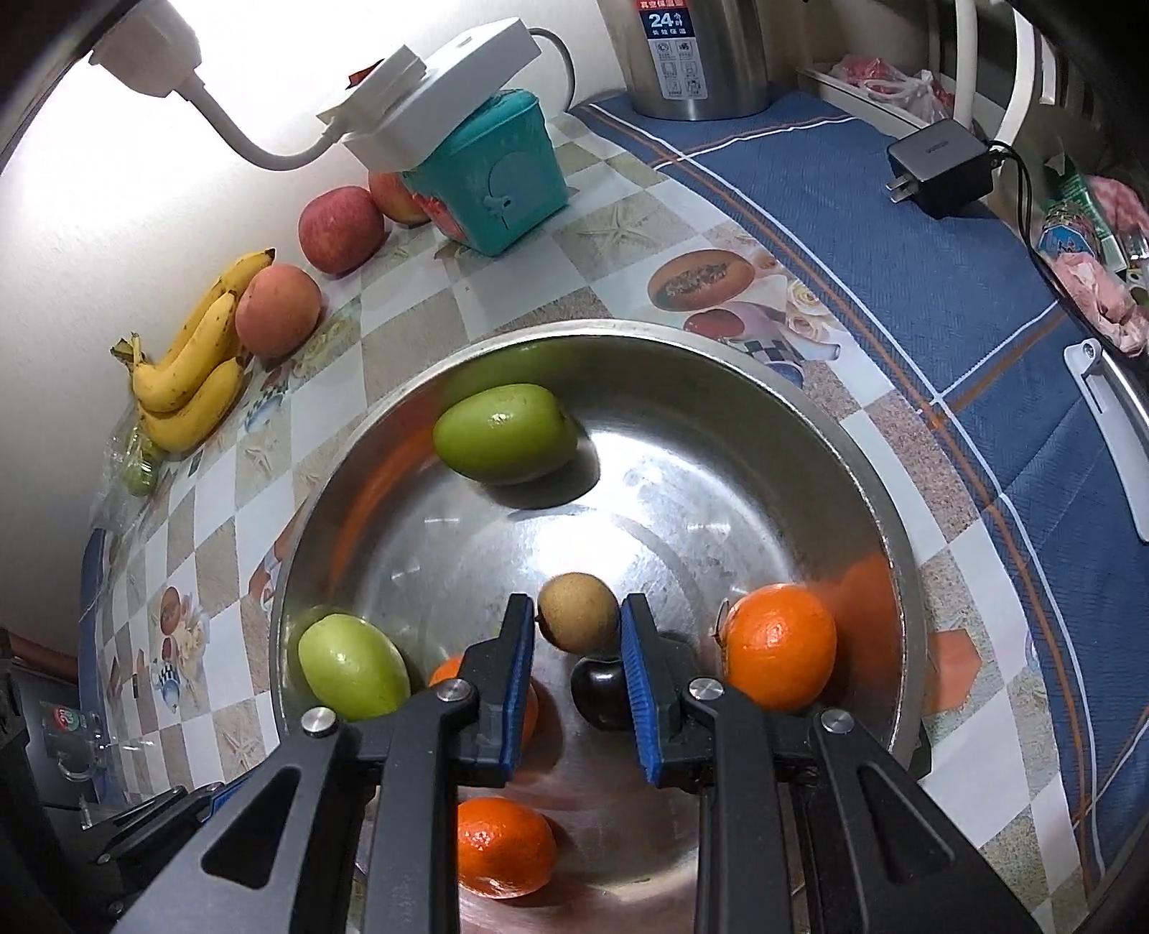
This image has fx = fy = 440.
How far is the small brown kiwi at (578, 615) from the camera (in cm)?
12.9
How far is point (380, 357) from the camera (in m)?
0.229
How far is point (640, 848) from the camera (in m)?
0.113
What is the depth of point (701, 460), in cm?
15.0
